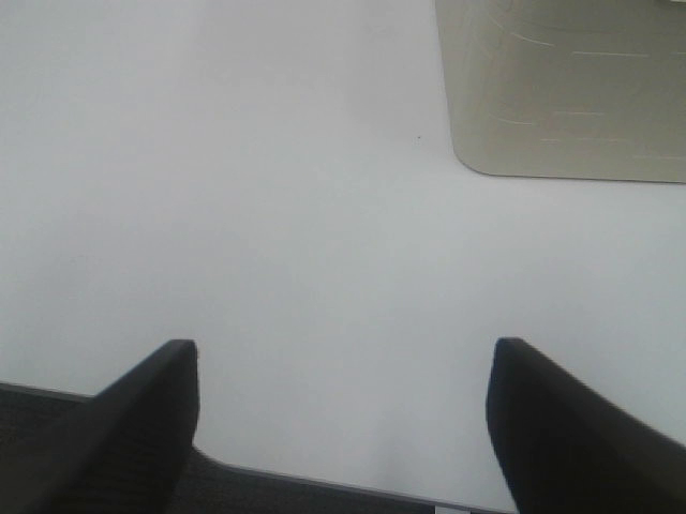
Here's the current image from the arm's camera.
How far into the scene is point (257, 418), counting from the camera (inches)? 12.4 inches
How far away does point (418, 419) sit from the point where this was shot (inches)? 12.6 inches
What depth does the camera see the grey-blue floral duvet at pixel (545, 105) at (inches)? This photo doesn't show any grey-blue floral duvet.
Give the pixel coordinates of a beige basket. (563, 86)
